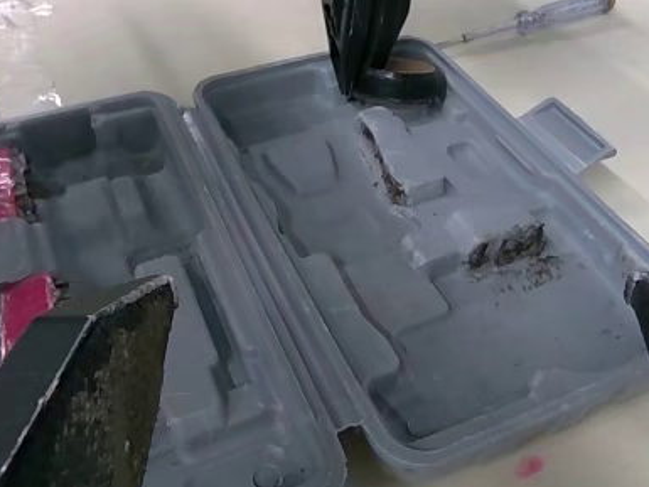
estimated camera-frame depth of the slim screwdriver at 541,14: 358 millimetres
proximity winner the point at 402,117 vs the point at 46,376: the point at 46,376
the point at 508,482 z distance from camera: 176 millimetres
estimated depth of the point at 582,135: 260 millimetres
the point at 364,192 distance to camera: 251 millimetres
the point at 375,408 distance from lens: 179 millimetres
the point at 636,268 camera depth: 220 millimetres
